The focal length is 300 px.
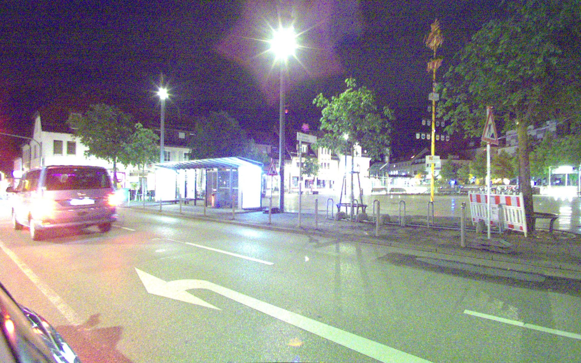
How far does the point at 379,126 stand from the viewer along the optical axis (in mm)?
11329

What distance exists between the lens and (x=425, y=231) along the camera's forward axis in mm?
8697

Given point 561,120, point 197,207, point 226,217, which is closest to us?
point 561,120

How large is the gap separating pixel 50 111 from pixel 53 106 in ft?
3.44

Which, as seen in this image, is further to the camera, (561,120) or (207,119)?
(207,119)

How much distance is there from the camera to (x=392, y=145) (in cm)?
1298

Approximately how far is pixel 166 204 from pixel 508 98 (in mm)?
19527

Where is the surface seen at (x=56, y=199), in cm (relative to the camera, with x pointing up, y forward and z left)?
(-44, 724, 550)

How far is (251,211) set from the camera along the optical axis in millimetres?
15216

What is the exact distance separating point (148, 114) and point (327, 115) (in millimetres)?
37788

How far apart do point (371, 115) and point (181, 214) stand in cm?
963

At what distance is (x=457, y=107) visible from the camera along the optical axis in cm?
892

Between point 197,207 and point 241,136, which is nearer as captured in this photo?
point 197,207

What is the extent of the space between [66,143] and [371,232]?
36911 mm

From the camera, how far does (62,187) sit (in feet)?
24.1

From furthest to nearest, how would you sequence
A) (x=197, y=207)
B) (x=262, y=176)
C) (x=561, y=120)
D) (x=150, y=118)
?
(x=150, y=118), (x=197, y=207), (x=262, y=176), (x=561, y=120)

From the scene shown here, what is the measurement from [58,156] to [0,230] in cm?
2851

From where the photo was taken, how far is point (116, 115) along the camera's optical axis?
26128 mm

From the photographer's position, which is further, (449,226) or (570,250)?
(449,226)

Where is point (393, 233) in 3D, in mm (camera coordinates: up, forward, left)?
(-1437, 8328, -2970)

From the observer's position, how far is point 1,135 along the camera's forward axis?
86.9 feet

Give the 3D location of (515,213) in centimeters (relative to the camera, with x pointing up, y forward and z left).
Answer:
(-84, 799, -607)

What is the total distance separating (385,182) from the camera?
155 ft
